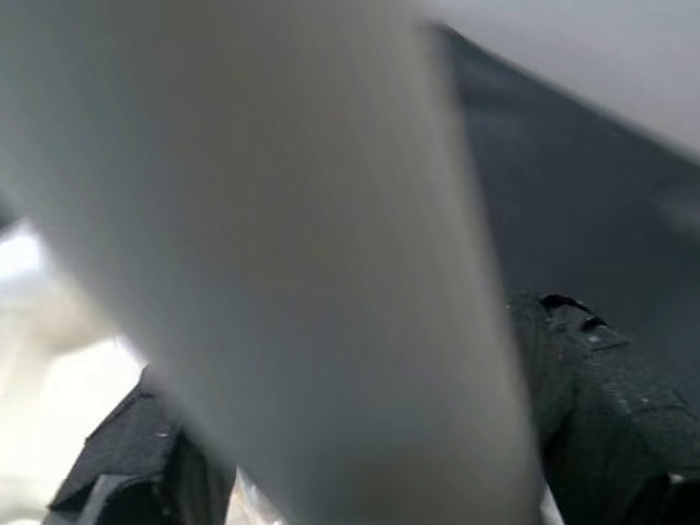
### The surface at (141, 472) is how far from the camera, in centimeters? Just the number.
6.1

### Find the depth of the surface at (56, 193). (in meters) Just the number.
0.058

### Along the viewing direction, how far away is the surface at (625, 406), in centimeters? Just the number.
6.3

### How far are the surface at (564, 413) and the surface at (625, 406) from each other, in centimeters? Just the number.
0.9

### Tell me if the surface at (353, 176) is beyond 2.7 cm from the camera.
Yep

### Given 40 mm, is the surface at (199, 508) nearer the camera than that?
Nope

